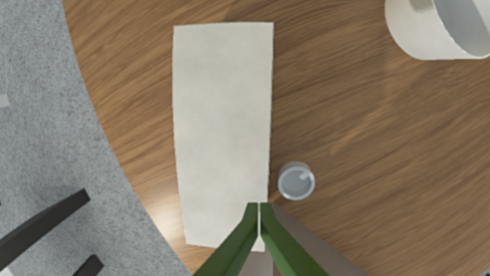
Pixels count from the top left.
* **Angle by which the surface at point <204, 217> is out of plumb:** 90°
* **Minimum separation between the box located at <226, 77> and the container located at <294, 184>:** 0.01 m
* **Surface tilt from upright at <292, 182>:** 90°
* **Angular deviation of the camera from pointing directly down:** 16°
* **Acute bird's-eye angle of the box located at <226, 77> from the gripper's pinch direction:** 88°
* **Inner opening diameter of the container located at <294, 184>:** 0.03 m
